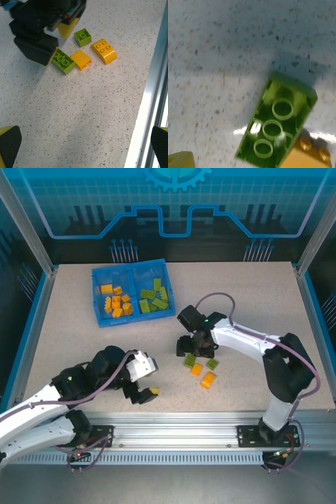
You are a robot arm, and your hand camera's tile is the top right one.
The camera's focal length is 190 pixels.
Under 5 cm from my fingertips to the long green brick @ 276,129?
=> Yes
